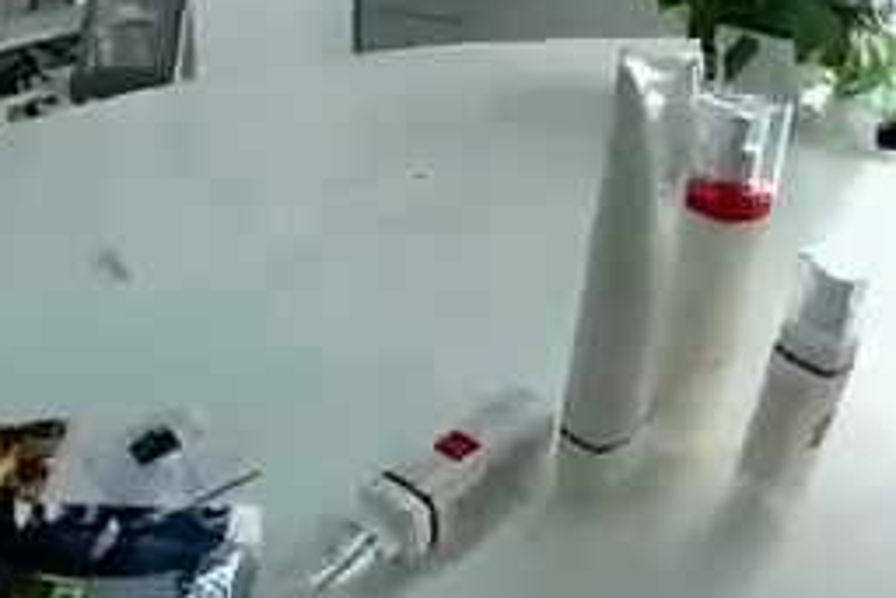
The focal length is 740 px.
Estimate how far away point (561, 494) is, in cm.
31.2
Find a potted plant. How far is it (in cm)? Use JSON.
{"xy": [789, 1], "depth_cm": 79.0}
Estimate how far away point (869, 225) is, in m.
0.616
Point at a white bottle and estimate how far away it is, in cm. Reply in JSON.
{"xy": [421, 505], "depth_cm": 26.8}
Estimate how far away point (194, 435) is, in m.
0.333
